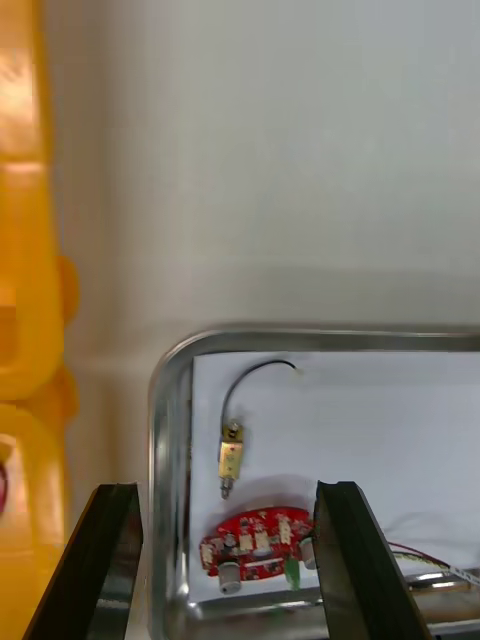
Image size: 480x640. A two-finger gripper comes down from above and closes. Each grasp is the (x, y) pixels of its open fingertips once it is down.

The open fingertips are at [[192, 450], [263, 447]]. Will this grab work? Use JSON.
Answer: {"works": true}

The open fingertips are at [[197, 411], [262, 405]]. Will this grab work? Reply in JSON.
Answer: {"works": false, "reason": "misses"}

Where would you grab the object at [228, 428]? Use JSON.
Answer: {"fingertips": [[201, 445], [256, 446]]}

